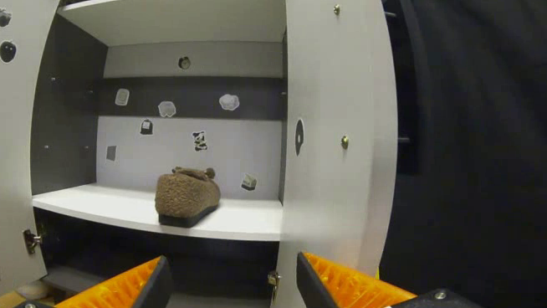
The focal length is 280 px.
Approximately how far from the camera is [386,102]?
0.12 m

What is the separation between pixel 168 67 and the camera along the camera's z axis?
64.7 centimetres

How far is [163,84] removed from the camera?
64.9 cm

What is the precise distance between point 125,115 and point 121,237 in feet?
1.31

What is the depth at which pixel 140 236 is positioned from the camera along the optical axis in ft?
2.09

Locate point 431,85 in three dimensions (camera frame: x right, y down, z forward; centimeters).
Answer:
(57.6, -25.1, 80.1)

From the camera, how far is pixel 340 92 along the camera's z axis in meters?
0.17

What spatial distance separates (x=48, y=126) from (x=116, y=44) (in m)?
0.35

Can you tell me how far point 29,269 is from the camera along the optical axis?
0.31 meters

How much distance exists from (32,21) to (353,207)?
57.1cm

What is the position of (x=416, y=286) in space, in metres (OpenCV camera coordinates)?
(0.526, 0.532, 0.734)

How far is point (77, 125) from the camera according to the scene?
20.57 inches

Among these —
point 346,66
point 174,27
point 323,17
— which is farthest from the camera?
point 174,27

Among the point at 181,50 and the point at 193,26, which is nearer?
the point at 193,26

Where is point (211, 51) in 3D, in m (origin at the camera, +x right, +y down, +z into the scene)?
(-0.161, -0.313, 0.655)

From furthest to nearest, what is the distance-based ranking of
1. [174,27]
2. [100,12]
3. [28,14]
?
[174,27] > [100,12] > [28,14]

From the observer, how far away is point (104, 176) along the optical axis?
2.125 ft

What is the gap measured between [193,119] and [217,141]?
93 mm

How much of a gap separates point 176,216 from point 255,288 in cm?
28.7

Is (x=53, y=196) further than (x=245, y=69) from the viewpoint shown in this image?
No

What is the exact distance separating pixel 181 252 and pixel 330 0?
0.71 meters

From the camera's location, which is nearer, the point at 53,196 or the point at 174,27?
the point at 53,196

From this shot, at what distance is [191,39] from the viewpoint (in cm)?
62.9
